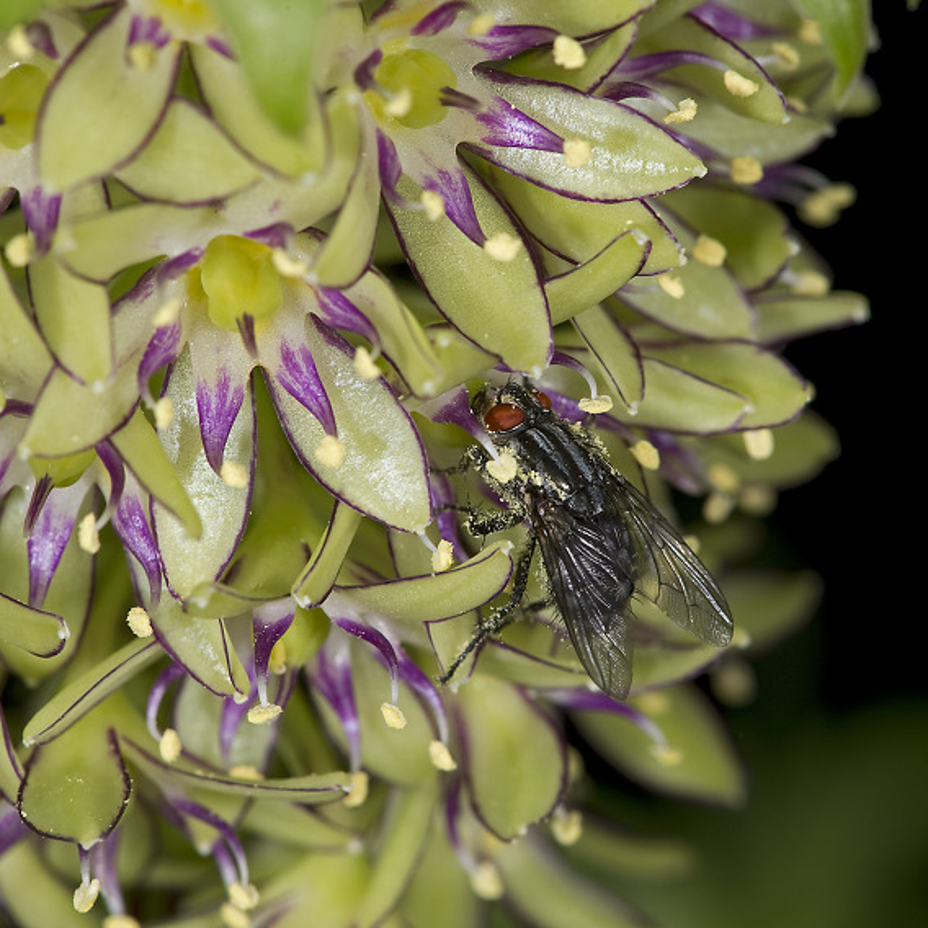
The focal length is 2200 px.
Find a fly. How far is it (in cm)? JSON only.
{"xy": [587, 539], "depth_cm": 7.2}
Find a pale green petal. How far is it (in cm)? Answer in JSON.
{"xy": [610, 141], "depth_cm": 6.2}
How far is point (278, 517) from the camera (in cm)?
6.4
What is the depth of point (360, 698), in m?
0.070
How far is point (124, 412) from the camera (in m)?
0.059
